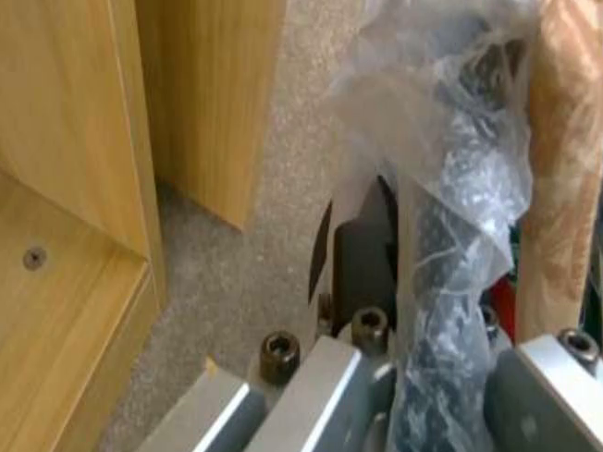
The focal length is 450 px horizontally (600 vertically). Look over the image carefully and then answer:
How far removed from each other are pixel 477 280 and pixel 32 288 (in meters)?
0.342

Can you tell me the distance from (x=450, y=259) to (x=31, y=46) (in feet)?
0.765

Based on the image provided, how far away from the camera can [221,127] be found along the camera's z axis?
1.281ft

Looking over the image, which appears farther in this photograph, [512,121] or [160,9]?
[160,9]

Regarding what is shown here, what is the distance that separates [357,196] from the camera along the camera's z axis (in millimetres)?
136

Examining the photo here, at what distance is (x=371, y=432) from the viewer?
9.9 cm

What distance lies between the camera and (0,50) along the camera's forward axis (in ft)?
0.836

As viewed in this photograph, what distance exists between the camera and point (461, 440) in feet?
0.304

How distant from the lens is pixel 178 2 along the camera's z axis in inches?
12.57

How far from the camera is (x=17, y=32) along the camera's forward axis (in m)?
0.237

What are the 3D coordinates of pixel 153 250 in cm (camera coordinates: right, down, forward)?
(-11.4, 1.4, 36.6)

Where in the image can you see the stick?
(566, 111)

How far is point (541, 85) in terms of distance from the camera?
89 mm

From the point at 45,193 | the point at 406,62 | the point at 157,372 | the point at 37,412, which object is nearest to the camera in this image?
the point at 406,62

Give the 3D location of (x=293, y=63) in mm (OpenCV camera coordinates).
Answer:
(-9, -167, 617)

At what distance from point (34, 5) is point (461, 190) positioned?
21.0cm

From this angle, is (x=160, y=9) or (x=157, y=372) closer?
(x=160, y=9)

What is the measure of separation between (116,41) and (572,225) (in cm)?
19.3
